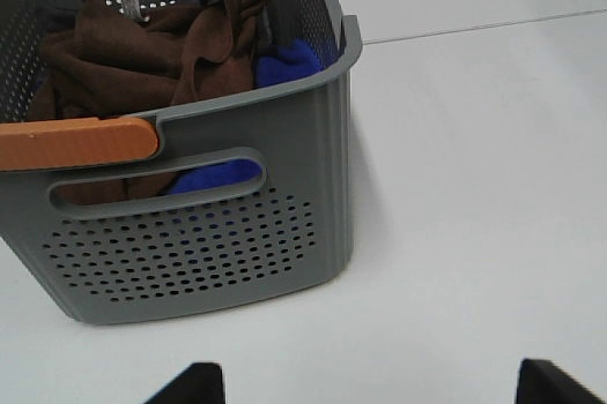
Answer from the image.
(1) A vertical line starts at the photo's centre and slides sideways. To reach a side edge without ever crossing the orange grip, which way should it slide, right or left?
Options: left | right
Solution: right
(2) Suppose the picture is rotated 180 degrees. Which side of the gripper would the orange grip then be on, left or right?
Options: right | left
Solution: right
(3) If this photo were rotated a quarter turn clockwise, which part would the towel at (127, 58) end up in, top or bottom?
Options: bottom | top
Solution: top
